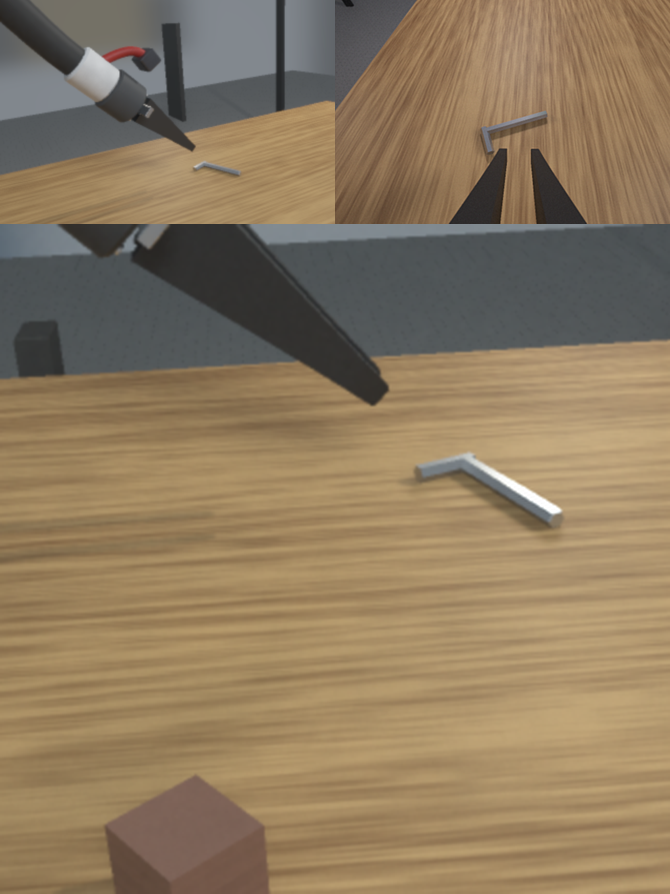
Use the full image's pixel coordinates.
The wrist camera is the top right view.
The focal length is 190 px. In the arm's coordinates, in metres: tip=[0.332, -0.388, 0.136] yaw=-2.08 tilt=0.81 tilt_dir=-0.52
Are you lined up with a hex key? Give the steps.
Hex key: pixel (505, 126)
Spot straight below the gripper: (518, 177)
Gap right in the picture: about -0.015 m
Gap up in the picture: about 0.054 m
Picture right, in the arm's axes = (cos(yaw), sin(yaw)) = (cos(-2.08), sin(-2.08)) = (-0.487, -0.873)
Picture up, in the arm's axes = (-sin(yaw), cos(yaw)) = (0.873, -0.487)
Move = gap right * picture right + gap up * picture up = -0.015 * (-0.487, -0.873) + 0.054 * (0.873, -0.487) = (0.054, -0.013) m
Goal = tip + move = (0.332, -0.388) + (0.054, -0.013) = (0.386, -0.401) m
Length of the move = sqrt(0.054^2 + (-0.013)^2) = 0.056 m
Lined up (within 0.02 m)? 0.056 >= 0.02, so no
